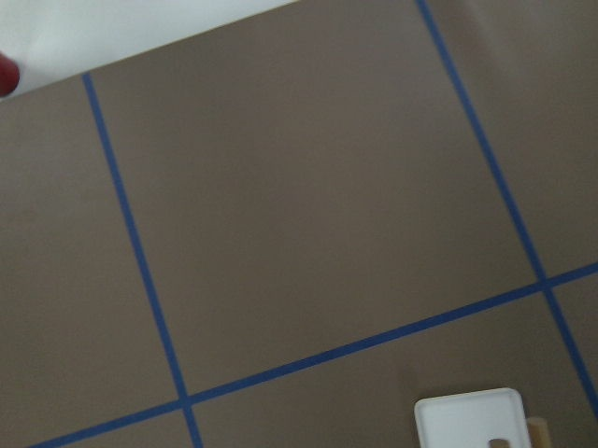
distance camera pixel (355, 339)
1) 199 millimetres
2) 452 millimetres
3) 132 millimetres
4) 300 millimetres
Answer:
2
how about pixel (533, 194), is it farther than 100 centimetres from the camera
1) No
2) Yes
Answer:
1
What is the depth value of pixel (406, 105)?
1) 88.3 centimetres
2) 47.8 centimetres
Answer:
2
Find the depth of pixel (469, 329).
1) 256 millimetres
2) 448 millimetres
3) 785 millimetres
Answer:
2
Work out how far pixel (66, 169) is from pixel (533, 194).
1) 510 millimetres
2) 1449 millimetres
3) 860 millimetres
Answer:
1
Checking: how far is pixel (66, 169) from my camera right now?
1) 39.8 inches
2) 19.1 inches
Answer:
2
